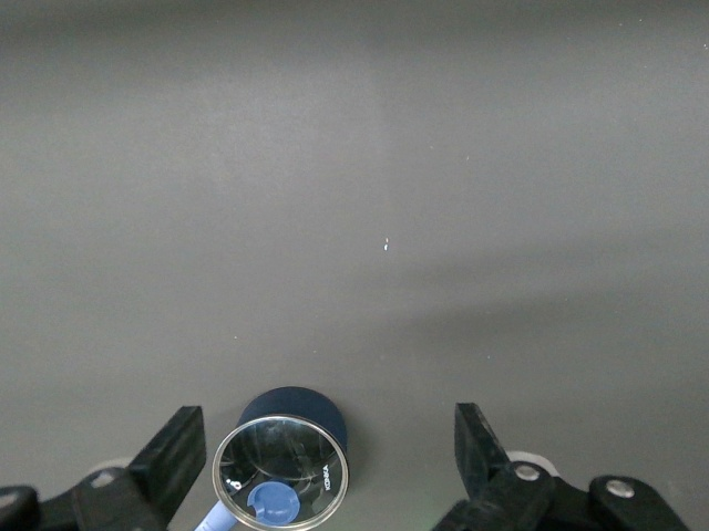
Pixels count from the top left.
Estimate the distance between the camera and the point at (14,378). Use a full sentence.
Along the camera's viewing axis, the point at (14,378) is 0.604 meters out.
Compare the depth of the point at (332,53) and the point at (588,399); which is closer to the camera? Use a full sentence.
The point at (332,53) and the point at (588,399) differ in depth, and the closer of them is the point at (332,53).
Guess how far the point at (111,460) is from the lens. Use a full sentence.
The z-distance from the camera to the point at (111,460) is 0.632 meters.
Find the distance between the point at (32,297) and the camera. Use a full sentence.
Relative to the camera, the point at (32,297) sits at a depth of 0.578 meters.
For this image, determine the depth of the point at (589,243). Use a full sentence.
The point at (589,243) lies at roughly 0.557 meters from the camera.
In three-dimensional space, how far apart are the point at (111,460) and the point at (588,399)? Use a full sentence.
A straight line from the point at (111,460) to the point at (588,399) would be 0.702 meters long.
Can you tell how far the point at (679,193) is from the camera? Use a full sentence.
The image puts the point at (679,193) at a depth of 0.542 meters.
